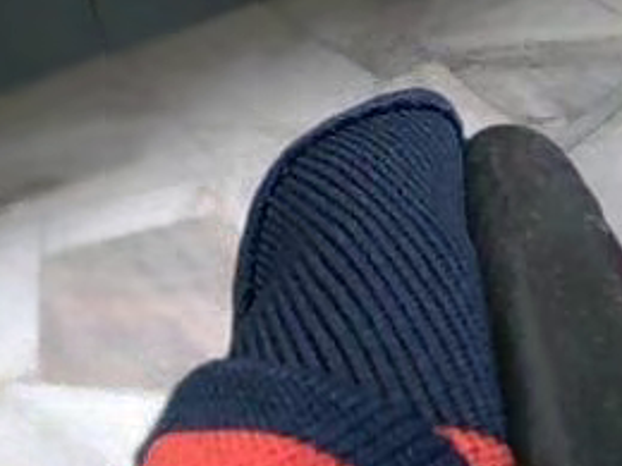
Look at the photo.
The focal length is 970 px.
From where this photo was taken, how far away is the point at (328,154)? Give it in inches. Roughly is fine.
3in
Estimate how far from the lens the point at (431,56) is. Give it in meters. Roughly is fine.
1.43m
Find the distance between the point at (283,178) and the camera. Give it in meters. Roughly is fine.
0.08m
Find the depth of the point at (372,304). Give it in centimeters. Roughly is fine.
6cm
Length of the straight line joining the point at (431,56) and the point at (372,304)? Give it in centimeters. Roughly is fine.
140cm
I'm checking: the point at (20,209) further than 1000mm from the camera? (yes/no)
yes
